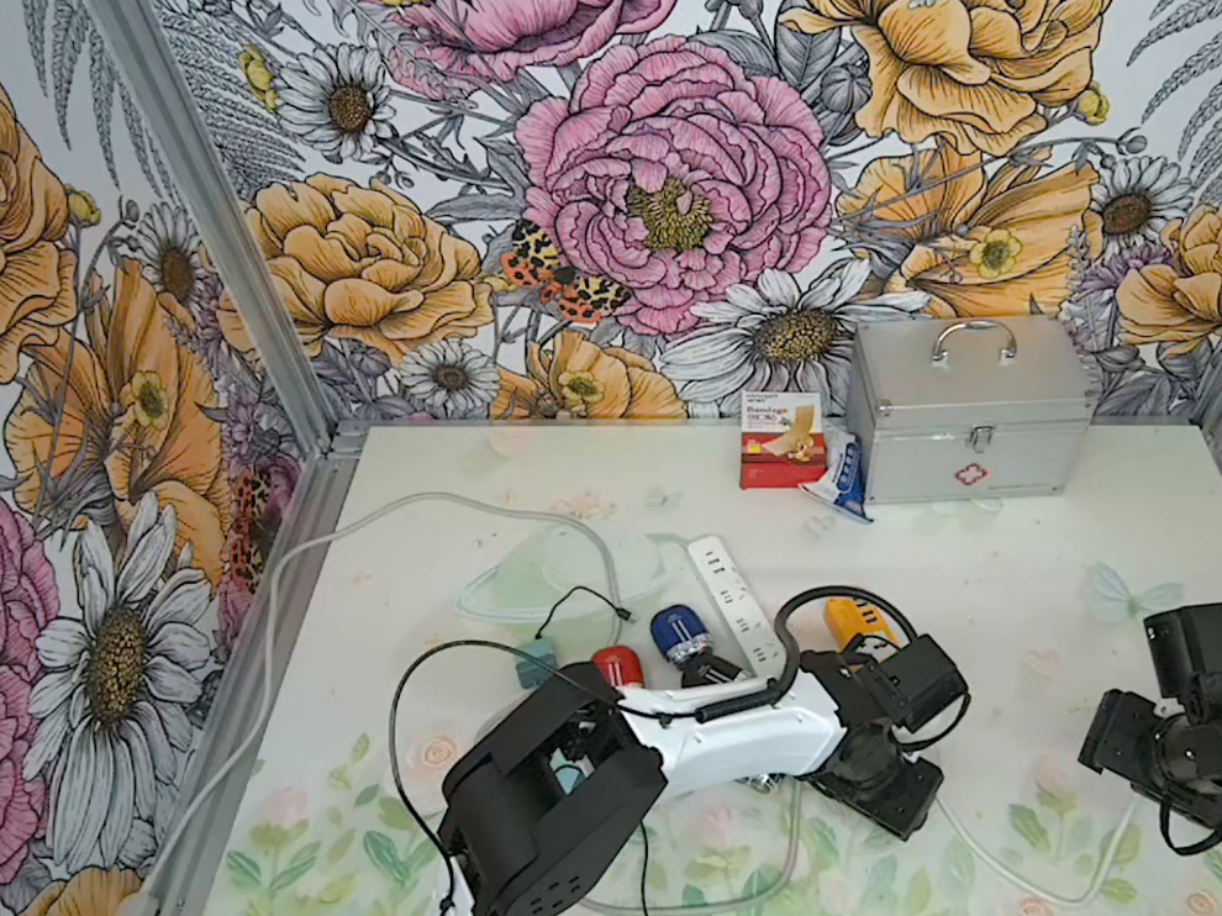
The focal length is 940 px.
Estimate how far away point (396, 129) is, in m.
0.96
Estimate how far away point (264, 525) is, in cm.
115.0
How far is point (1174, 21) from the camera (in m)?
0.89
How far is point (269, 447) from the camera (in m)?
1.16
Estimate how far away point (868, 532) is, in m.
1.13
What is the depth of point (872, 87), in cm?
93.3
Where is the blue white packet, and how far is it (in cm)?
(842, 483), 112.1 cm
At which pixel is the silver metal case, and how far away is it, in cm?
(949, 408), 106.2 cm
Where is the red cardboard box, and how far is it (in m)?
(784, 442), 1.171 m
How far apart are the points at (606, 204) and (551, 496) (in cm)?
35.6
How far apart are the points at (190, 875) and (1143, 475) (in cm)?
114.5
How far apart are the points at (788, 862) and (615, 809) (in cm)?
43.0
